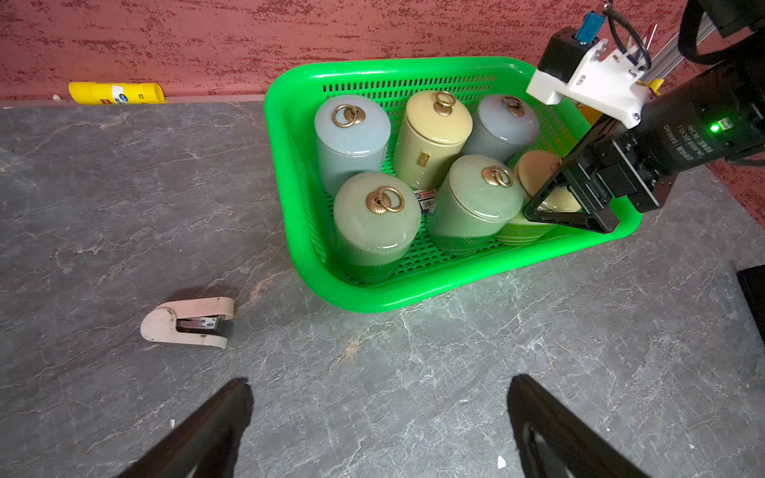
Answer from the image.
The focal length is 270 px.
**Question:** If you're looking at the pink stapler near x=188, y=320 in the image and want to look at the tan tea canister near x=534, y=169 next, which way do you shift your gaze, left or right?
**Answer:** right

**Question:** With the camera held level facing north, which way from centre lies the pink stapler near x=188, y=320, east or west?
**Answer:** west

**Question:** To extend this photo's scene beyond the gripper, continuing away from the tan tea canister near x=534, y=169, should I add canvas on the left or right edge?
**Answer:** left

